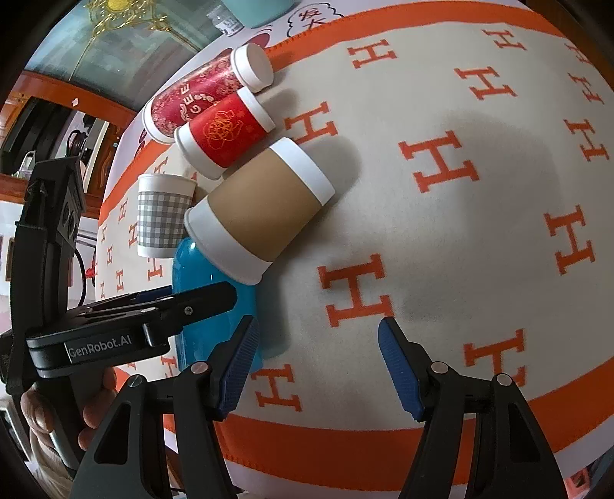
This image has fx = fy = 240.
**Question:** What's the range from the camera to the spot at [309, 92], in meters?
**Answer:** approx. 0.189 m

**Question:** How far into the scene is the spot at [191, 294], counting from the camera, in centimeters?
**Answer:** approx. 11.3 cm

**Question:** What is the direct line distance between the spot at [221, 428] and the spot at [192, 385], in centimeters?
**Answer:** approx. 21.5 cm

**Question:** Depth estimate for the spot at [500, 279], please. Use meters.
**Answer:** approx. 0.117 m

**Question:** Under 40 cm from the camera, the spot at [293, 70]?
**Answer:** yes

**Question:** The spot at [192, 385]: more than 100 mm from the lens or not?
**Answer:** no

